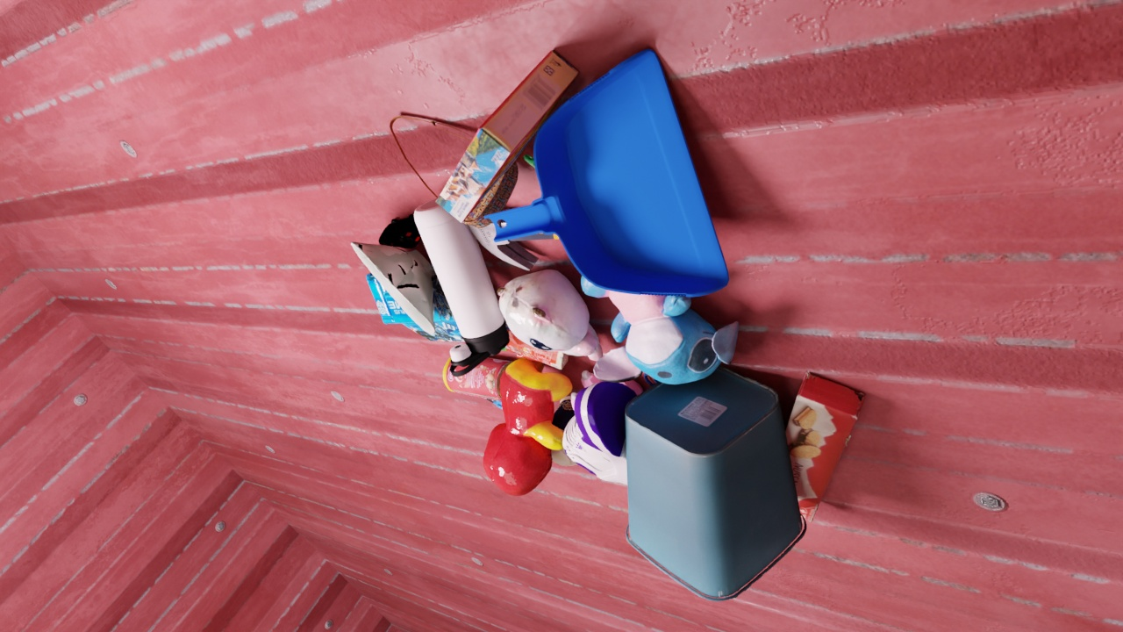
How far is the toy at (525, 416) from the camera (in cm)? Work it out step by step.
Endpoints: (537, 364), (512, 495)
Actual size ≈ 20.4 cm
Size in the image = √((537 - 512)² + (495 - 364)²) = 133 px
Focal length ≈ 810 px
Distance from the camera = focal length · actual size / size in the image = 810 · 20.4 / 133 = 124.2 cm
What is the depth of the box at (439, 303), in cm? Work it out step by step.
Endpoints: (366, 275), (462, 340)
Actual size ≈ 18.2 cm
Size in the image = √((462 - 366)² + (340 - 275)²) = 116 px
Distance from the camera = focal length · actual size / size in the image = 810 · 18.2 / 116 = 127.1 cm
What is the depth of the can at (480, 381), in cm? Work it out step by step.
Endpoints: (445, 363), (510, 363)
Actual size ≈ 10.7 cm
Size in the image = 510 - 445 = 65 px
Distance from the camera = focal length · actual size / size in the image = 810 · 10.7 / 65 = 133.3 cm
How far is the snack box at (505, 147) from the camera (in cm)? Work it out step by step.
Endpoints: (559, 55), (458, 221)
Actual size ≈ 20.2 cm
Size in the image = √((559 - 458)² + (221 - 55)²) = 194 px
Distance from the camera = focal length · actual size / size in the image = 810 · 20.2 / 194 = 84.3 cm
